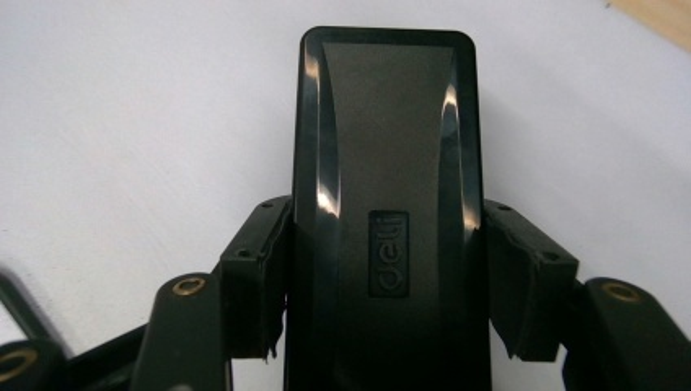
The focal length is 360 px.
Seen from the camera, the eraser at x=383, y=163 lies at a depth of 3.2in.
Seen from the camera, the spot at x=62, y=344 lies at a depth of 4.8in.
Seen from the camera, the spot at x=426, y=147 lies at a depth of 3.2in.
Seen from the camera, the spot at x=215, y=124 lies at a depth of 5.8in.
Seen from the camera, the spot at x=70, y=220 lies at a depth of 5.4in.
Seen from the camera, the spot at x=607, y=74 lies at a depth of 5.7in.
